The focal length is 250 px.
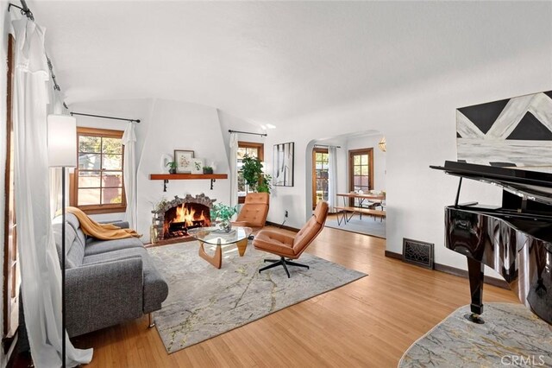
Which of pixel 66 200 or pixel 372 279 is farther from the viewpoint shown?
pixel 66 200

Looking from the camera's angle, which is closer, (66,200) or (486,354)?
(486,354)

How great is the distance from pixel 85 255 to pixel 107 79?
265cm

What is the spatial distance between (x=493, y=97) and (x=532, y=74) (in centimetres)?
36

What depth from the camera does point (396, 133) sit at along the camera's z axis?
4.04 metres

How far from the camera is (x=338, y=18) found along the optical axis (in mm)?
2371

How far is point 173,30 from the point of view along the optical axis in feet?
8.79

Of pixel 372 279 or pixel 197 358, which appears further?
pixel 372 279

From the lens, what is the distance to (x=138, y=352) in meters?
1.93

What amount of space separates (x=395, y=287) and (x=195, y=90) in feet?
14.8

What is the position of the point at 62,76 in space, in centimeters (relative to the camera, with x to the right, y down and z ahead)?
(-300, -151, 356)

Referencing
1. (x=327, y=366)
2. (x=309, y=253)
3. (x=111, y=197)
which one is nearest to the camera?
(x=327, y=366)

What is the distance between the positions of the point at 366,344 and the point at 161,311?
1.91 meters

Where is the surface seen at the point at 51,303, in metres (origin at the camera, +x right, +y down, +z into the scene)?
(-1.56, 0.83, 1.76)

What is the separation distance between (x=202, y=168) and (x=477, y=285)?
5.07 meters

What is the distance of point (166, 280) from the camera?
3248 mm

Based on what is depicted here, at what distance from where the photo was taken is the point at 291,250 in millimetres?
3293

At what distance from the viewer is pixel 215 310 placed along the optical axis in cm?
250

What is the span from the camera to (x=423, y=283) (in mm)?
3141

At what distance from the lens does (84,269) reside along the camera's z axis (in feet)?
6.50

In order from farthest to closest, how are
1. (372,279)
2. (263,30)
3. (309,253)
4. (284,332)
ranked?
(309,253)
(372,279)
(263,30)
(284,332)

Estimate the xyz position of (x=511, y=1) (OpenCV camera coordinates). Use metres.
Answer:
(1.86, -1.45, 2.01)

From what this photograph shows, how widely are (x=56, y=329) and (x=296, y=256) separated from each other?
2.35m
